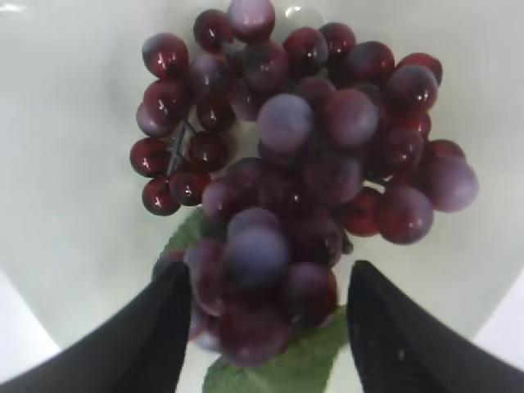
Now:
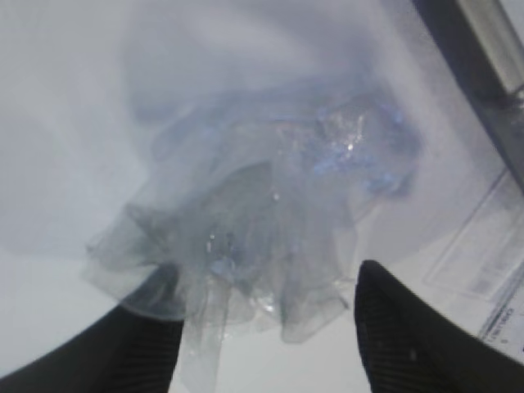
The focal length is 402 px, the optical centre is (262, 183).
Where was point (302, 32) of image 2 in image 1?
out of view
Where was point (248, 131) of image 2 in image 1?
out of view
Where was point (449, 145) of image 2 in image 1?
out of view
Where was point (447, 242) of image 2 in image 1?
out of view
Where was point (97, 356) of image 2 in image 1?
on the gripper
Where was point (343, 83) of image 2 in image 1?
out of view
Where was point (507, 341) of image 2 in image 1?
out of view
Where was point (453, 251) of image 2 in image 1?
out of view
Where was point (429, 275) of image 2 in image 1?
out of view
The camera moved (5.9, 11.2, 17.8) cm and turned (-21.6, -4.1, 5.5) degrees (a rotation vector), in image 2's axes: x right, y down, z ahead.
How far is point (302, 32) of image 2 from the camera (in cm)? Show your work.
Same point in image 1: out of view, so can't triangulate
Depth by eye ≈ 9.6 cm
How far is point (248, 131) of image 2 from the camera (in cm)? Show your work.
Same point in image 1: out of view, so can't triangulate
Depth by eye ≈ 10.9 cm
